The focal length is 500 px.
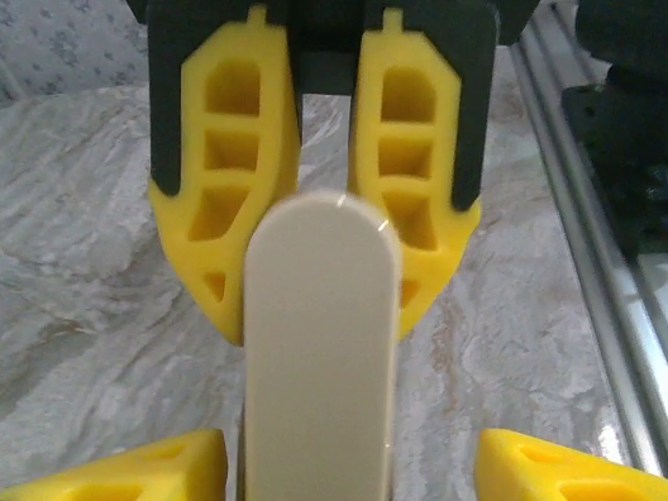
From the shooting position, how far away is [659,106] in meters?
0.31

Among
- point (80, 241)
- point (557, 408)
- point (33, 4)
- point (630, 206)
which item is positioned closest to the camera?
point (557, 408)

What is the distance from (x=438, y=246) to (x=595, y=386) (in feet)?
0.67

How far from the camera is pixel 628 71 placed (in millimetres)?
318

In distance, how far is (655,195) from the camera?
0.33m

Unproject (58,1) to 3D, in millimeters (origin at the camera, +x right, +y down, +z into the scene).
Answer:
(-355, -321, 656)

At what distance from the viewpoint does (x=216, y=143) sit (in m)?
0.10

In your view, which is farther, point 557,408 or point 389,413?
point 557,408

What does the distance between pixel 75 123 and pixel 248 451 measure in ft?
2.05

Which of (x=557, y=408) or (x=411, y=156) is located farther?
(x=557, y=408)

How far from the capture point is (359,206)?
0.07m

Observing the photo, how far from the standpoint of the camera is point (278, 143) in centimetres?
9.6

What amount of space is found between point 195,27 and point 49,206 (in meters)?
0.45

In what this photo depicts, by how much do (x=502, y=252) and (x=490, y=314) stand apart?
0.173ft

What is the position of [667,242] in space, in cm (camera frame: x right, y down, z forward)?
(20.8, -0.5, 30.3)

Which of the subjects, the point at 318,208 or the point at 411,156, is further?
the point at 411,156

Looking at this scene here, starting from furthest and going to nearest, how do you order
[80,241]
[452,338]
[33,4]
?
[33,4], [80,241], [452,338]

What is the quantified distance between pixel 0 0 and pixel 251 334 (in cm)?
80.1

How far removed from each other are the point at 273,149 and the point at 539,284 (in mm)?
256

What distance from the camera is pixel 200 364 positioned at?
31.0 cm

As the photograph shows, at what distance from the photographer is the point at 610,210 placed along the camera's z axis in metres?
0.33

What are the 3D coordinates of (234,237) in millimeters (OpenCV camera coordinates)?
(-19, -3, 98)

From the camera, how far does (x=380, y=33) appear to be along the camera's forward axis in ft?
0.31
